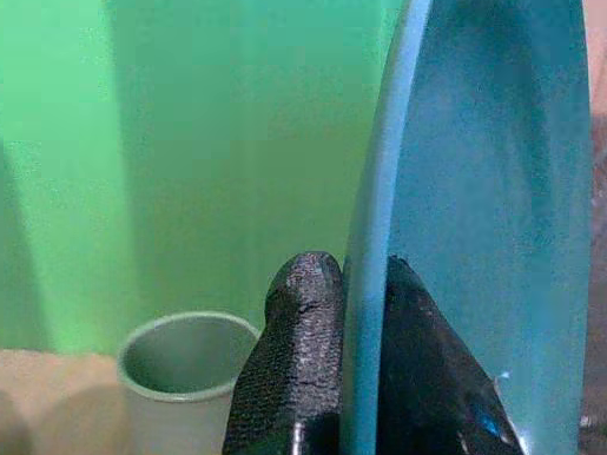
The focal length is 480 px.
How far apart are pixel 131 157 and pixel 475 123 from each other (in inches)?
8.97

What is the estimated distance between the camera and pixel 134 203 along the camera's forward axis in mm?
316

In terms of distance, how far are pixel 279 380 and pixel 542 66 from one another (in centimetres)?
14.5

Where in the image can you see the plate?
(494, 188)

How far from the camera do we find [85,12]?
27.7 centimetres

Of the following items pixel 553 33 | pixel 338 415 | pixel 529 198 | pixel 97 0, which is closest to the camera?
pixel 338 415

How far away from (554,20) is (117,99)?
0.793 feet

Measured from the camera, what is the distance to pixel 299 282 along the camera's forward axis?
3.01 inches

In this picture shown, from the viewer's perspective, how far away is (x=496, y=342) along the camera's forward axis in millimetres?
185

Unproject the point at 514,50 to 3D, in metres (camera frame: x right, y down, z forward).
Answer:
(0.065, -0.054, 0.147)

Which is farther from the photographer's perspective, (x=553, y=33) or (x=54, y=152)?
(x=54, y=152)

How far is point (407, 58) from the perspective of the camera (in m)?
0.065

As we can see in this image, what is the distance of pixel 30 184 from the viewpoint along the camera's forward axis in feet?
1.045

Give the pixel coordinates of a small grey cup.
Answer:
(182, 400)

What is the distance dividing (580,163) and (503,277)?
54 millimetres

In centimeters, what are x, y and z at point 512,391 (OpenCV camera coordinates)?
(8.2, 6.5, 18.7)

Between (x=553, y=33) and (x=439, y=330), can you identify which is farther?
(x=553, y=33)

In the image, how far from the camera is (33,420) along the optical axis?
0.318 meters

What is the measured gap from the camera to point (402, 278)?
0.074 metres
